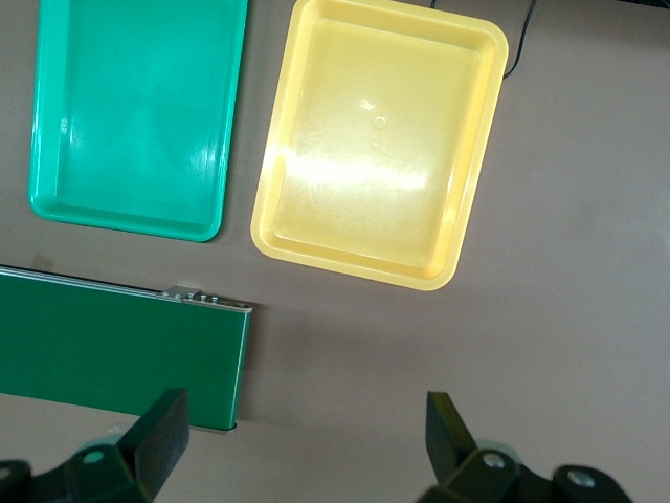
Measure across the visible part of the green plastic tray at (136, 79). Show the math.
True size ≈ 25.2 cm
Opposite edges: (34, 109), (232, 121)
Apparent size = √((232 − 34)² + (121 − 109)²) = 198 px
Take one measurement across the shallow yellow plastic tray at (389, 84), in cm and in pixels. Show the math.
True size ≈ 26.1 cm
Opposite edges: (273, 116), (481, 161)
Apparent size = √((481 − 273)² + (161 − 116)²) = 213 px
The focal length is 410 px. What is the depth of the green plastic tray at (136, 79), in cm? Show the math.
Depth = focal length × true size ÷ apparent size = 410 × 25.2 ÷ 198 = 52.2 cm
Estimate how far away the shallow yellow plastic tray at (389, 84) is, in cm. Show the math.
Depth = focal length × true size ÷ apparent size = 410 × 26.1 ÷ 213 = 50.2 cm
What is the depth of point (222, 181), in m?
0.516
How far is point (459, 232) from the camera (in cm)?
50.8
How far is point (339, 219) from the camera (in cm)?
53.4
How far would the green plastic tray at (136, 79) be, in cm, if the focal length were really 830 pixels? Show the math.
Depth = focal length × true size ÷ apparent size = 830 × 25.2 ÷ 198 = 105.6 cm
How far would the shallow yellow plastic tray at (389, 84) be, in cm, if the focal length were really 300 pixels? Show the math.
Depth = focal length × true size ÷ apparent size = 300 × 26.1 ÷ 213 = 36.8 cm
